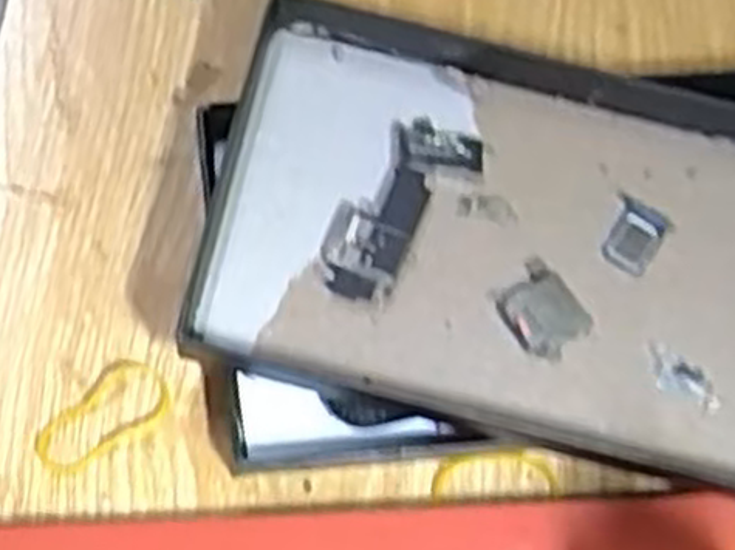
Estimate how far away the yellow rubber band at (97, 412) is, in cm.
28.4
